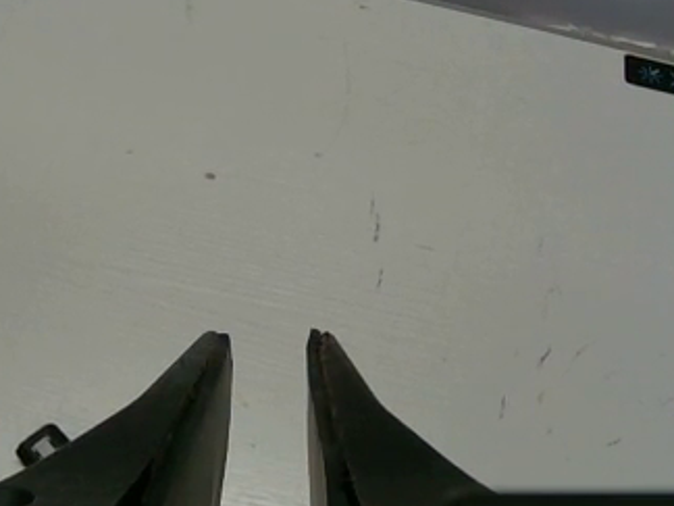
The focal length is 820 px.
farther target (the spot at pixel (15,40), the spot at pixel (602,386)) = spot at pixel (15,40)
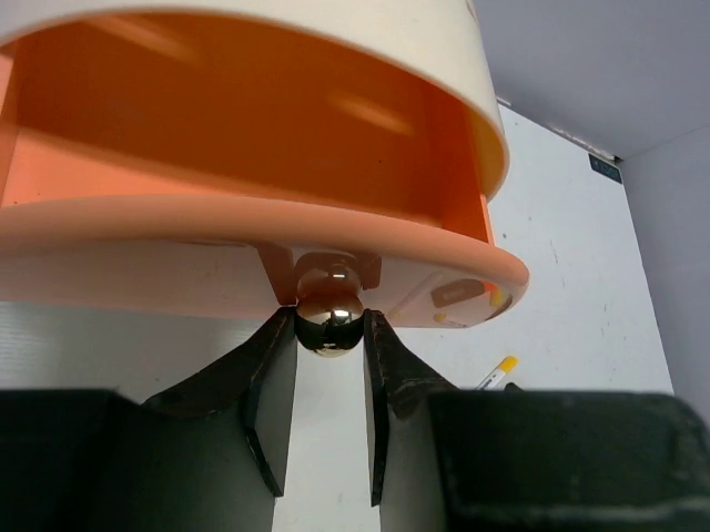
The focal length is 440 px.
farther target (the spot at pixel (601,207), the spot at pixel (312,150)) = spot at pixel (601,207)
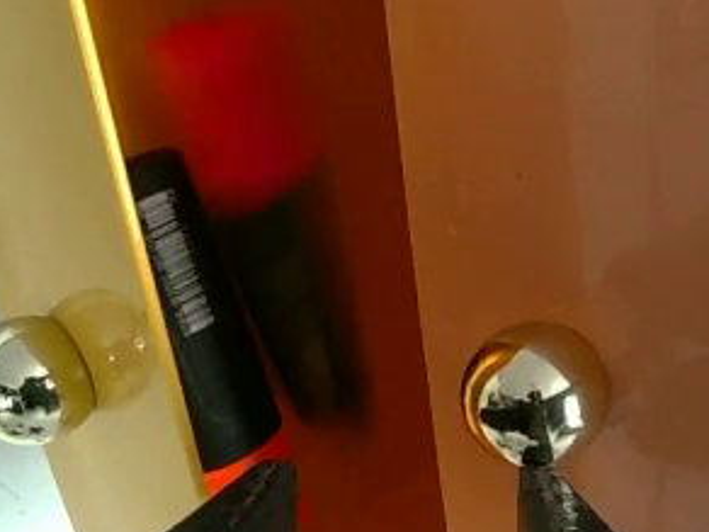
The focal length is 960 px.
farther target (the spot at pixel (27,508), the spot at pixel (634,431)) = spot at pixel (27,508)
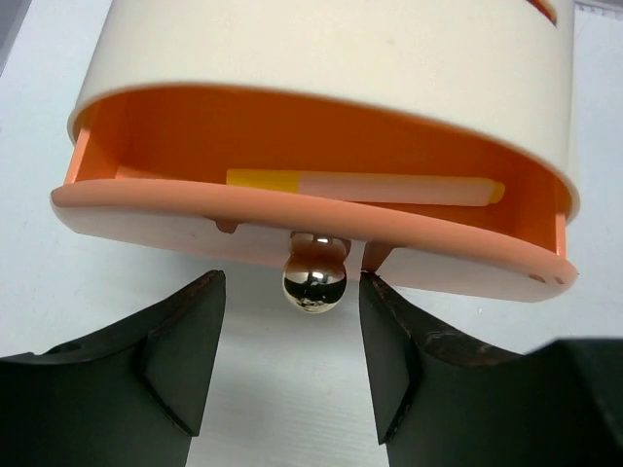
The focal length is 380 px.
farther target (the spot at pixel (614,192), the spot at pixel (313,258)) = spot at pixel (614,192)
